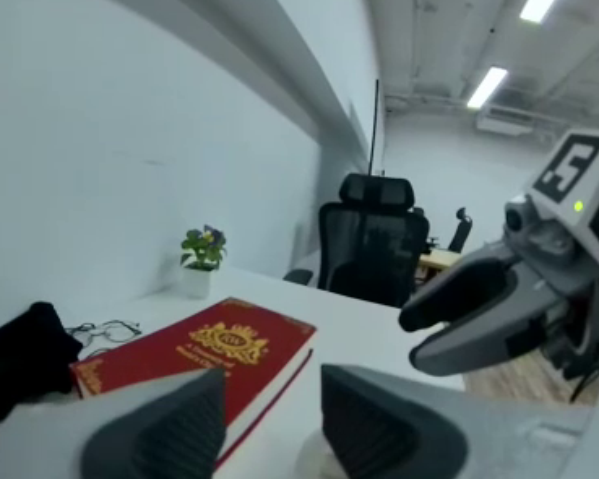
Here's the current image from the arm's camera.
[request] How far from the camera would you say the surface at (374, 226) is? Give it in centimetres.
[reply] The camera is 112.9 cm from the surface at (374, 226).
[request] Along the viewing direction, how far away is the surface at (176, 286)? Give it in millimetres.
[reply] The surface at (176, 286) sits about 511 mm away.
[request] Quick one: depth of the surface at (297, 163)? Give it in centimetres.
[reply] Maybe 108.9 cm.
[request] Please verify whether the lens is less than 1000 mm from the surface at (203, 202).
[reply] Yep.
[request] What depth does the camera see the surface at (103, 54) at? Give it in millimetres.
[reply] Around 263 mm.
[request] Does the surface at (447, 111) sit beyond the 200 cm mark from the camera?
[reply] Yep.
